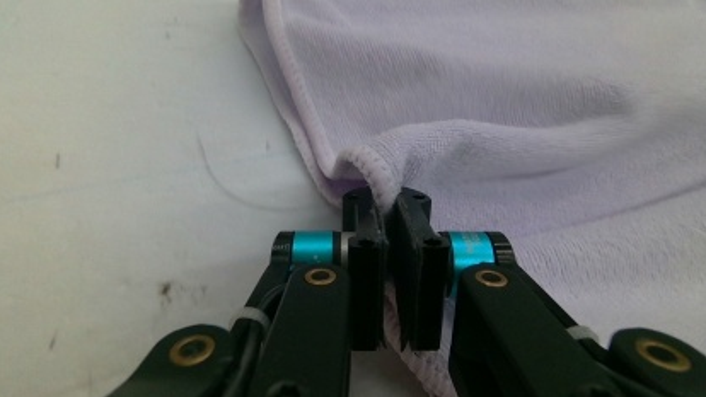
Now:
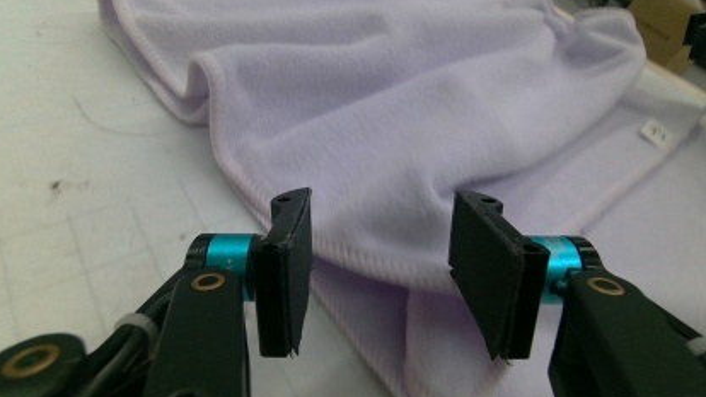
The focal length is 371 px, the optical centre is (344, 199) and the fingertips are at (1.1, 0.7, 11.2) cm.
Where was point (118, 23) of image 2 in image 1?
[263, 26]
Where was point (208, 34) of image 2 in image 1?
[377, 63]
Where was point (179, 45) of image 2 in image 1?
[336, 70]
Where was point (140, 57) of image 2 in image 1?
[281, 80]
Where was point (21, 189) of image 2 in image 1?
[125, 291]
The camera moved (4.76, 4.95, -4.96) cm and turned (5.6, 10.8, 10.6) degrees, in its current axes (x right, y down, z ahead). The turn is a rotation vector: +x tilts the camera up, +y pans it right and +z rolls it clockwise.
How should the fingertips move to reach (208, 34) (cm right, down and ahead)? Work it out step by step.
Match in image 1: (377, 63)
Lens distortion: small
Without the rotation = (377, 63) rotated by (-5.6, -10.8, -10.6) degrees = (286, 105)
Parallax in x = 286 - 208 = 78 px
Pixels from centre = 286 - 344 = -58 px
Depth = (focal length · move right - pixels from centre · move ahead) / parallax = (371 · 4.76 - (-58) · (-4.96)) / 78 = (1765.96 - 287.68) / 78 = 1478.28 / 78 = 19.0 cm
Right of the camera = (x - centre x) · depth / focal length = (208 - 344) · 19.0 / 371 = -7.0 cm
Down from the camera = (y - centre y) · depth / focal length = (34 - 199) · 19.0 / 371 = -8.5 cm
Offset = (right, down, depth) - fingertips = (-7.0, -8.5, 19.0) - (1.1, 0.7, 11.2) = (-8.1, -9.2, 7.8) cm
Between the fingers? no
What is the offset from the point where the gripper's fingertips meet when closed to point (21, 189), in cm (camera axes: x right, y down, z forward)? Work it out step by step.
Match in image 1: (125, 291)
Lens distortion: small
Without the rotation = (125, 291) rotated by (-5.6, -10.8, -10.6) degrees = (36, 401)
Parallax in y = 401 - 189 = 212 px
Pixels from centre = 401 - 199 = 202 px
Depth = (focal length · move down - pixels from centre · move ahead) / parallax = (371 · 4.95 - 202 · (-4.96)) / 212 = (1836.45 - (-1001.92)) / 212 = 2838.37 / 212 = 13.4 cm
Right of the camera = (x - centre x) · depth / focal length = (21 - 344) · 13.4 / 371 = -11.7 cm
Down from the camera = (y - centre y) · depth / focal length = (189 - 199) · 13.4 / 371 = -0.4 cm
Offset = (right, down, depth) - fingertips = (-11.7, -0.4, 13.4) - (1.1, 0.7, 11.2) = (-12.8, -1.1, 2.2) cm
Between the fingers? no
